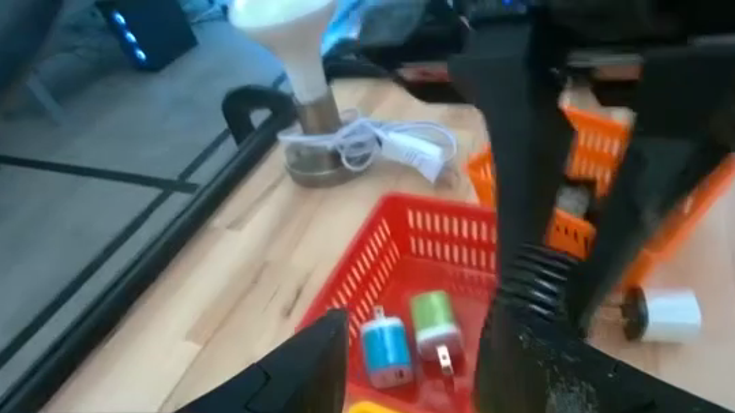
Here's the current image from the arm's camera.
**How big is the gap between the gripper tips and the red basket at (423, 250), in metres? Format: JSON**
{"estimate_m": 0.239}

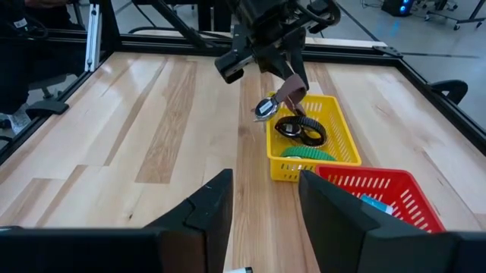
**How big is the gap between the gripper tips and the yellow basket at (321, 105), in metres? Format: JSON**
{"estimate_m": 0.324}

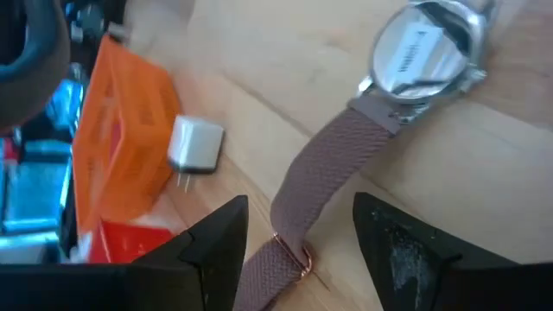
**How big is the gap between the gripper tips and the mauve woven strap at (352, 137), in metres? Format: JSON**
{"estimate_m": 0.033}

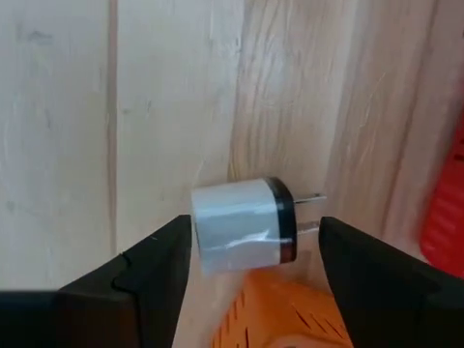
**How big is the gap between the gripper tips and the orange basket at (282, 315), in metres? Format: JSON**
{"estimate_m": 0.033}

